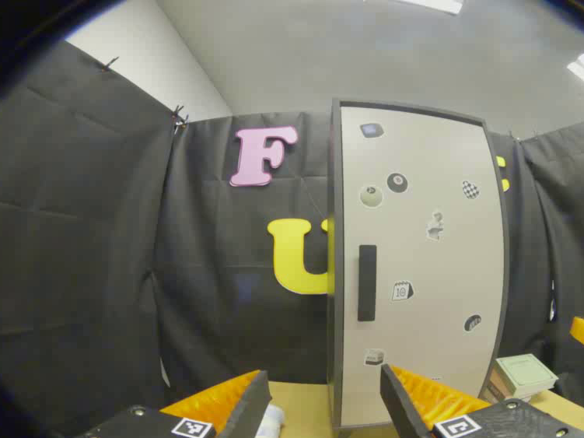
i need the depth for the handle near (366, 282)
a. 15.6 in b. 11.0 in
a. 15.6 in
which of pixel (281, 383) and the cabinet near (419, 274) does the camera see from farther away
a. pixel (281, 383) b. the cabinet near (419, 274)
a. pixel (281, 383)
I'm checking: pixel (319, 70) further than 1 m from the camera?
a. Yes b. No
a. Yes
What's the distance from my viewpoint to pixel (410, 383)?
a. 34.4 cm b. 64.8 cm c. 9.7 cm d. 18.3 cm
c. 9.7 cm
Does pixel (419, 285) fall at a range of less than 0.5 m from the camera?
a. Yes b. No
a. Yes
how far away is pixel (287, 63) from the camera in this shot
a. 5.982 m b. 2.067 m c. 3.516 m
b. 2.067 m
